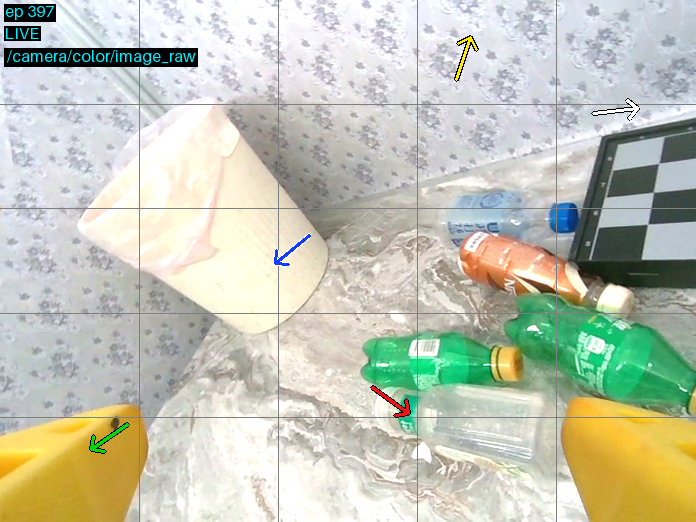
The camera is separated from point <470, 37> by 21 inches.
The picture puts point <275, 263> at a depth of 25 inches.
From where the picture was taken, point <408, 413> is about 15 inches away.
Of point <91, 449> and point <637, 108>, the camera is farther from point <637, 108>.
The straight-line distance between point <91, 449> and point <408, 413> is 13 inches.
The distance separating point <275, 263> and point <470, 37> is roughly 16 inches.
